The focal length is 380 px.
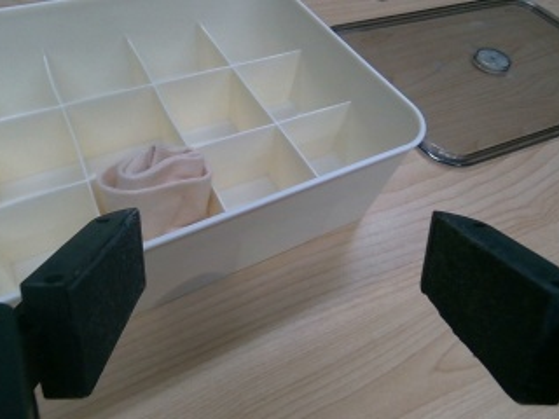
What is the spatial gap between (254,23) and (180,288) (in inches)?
8.90

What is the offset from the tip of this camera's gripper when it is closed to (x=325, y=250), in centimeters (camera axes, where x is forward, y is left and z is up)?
(13.3, -2.9, -1.9)

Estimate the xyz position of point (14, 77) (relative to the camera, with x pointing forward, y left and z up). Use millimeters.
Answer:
(247, 184, 92)

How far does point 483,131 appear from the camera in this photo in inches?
13.29

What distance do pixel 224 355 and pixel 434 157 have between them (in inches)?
8.65

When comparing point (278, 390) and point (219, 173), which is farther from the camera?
point (219, 173)

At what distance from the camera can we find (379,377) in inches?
8.13

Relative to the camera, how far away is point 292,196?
173 mm

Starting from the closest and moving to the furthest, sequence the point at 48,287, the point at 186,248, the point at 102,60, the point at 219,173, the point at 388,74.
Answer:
the point at 48,287 < the point at 186,248 < the point at 219,173 < the point at 102,60 < the point at 388,74

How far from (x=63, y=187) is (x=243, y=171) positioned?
0.111 m

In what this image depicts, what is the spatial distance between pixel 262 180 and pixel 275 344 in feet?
0.369

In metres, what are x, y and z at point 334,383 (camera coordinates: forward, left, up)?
(0.201, -0.028, -0.091)

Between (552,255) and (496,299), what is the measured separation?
243mm

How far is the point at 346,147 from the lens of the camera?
0.901 feet

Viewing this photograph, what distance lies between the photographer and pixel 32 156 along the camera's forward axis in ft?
0.755

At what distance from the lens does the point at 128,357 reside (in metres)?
0.191

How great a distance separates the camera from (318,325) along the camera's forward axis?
0.217 metres

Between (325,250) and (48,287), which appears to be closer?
(48,287)

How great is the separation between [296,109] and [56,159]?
0.184 metres

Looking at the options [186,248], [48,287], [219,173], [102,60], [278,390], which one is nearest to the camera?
[48,287]

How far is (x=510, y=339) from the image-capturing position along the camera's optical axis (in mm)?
73

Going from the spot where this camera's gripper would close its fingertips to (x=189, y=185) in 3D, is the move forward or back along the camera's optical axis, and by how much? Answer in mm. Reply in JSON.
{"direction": "forward", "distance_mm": 69}

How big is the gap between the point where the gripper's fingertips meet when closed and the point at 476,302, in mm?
53

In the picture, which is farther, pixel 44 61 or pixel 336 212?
pixel 44 61

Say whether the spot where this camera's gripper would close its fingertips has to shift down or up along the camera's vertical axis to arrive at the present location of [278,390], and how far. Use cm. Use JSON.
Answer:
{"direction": "down", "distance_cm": 8.5}

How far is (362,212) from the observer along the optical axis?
25.3 centimetres

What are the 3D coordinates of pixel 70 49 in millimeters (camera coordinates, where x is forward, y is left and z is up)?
(254, 147, 113)
